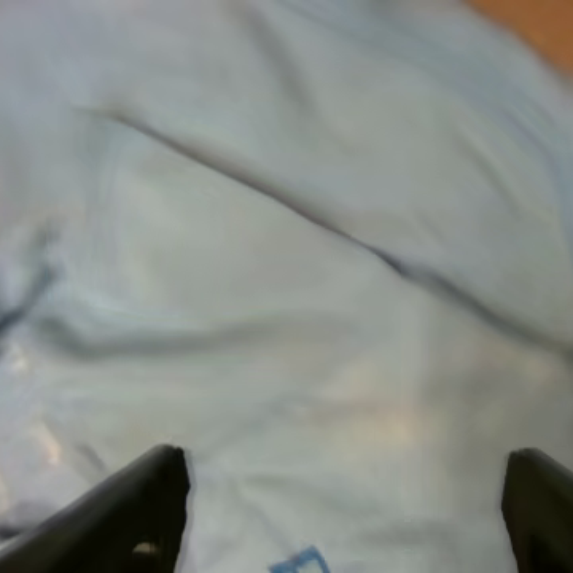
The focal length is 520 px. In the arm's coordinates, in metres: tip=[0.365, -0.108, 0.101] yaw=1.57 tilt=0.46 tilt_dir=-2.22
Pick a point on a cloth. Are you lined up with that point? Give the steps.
Cloth: pixel (309, 280)
Going straight down, the gripper lands at: (454, 333)
Error right in the image ≈ -0.063 m
Error up in the image ≈ 0.016 m
Image right, in the arm's axes = (cos(yaw), sin(yaw)) = (cos(1.57), sin(1.57)) = (0.001, 1.000)
Image up, in the arm's axes = (-sin(yaw), cos(yaw)) = (-1.000, 0.001)
Move = error right · image right + error up · image up = -0.063 · (0.001, 1.000) + 0.016 · (-1.000, 0.001) = (-0.016, -0.063) m
New position = tip + move = (0.365, -0.108) + (-0.016, -0.063) = (0.349, -0.171) m
Length of the move = √((-0.016)² + (-0.063)²) = 0.065 m
Lined up (within 0.02 m)? 0.065 ≥ 0.02, so no
